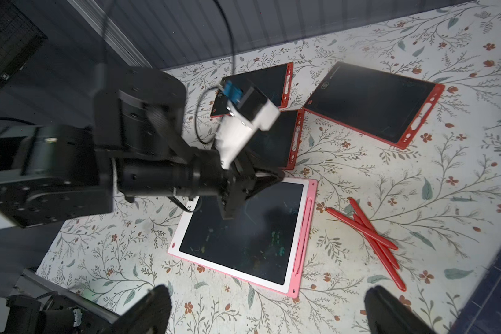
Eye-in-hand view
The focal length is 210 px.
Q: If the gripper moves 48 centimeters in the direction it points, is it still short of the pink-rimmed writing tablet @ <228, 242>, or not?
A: No.
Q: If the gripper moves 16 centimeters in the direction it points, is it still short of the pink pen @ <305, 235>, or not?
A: Yes.
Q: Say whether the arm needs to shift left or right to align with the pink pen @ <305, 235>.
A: Right, judging by the image.
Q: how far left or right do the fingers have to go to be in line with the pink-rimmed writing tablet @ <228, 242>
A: Should be 0.083 meters to the left.
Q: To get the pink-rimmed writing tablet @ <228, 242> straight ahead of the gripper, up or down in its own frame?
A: You'd move down.
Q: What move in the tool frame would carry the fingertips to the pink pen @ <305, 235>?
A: It's 0.055 meters to the right, 0.143 meters down and 0.209 meters forward in the gripper's frame.
